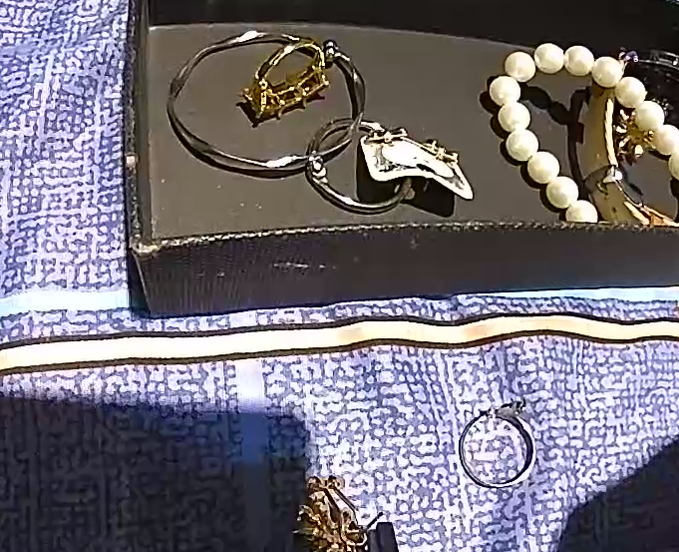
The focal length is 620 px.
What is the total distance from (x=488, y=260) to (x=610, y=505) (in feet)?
0.256

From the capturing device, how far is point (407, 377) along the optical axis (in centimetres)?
15.1

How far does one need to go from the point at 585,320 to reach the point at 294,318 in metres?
0.085

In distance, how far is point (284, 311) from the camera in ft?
0.497

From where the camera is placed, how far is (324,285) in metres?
0.140

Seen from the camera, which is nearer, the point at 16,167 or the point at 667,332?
the point at 16,167

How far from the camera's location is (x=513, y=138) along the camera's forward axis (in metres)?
0.179

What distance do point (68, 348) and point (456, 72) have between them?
14.3 cm

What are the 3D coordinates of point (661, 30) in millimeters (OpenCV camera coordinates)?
(118, -97, 194)

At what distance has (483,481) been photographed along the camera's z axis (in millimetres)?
146

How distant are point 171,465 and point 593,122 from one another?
160mm

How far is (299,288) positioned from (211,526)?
0.190 feet

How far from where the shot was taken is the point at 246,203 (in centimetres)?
15.8

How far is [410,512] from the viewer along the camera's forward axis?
0.456 ft

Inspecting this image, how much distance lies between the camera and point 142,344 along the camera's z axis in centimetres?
13.9

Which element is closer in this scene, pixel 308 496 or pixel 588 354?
pixel 308 496

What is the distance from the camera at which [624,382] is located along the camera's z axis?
0.541ft

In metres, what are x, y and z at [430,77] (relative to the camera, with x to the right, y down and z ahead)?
(0.028, -0.064, 0.187)

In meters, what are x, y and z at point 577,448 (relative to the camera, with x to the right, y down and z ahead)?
(0.066, 0.046, 0.155)

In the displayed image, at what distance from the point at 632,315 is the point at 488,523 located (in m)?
0.082

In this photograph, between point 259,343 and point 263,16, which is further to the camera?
point 263,16
